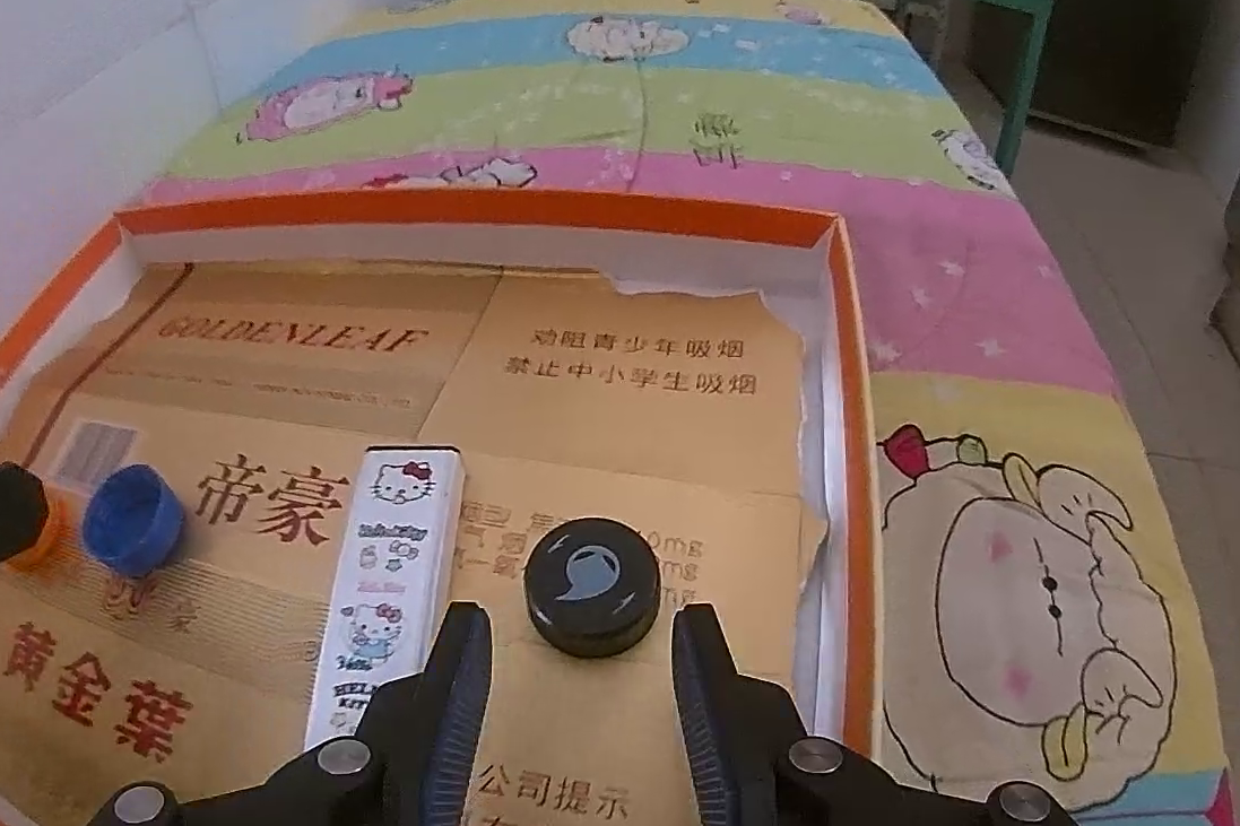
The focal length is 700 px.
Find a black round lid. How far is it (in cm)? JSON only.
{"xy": [589, 574], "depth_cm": 14.6}
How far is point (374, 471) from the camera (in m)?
0.165
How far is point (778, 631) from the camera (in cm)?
14.8
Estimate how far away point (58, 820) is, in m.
0.119
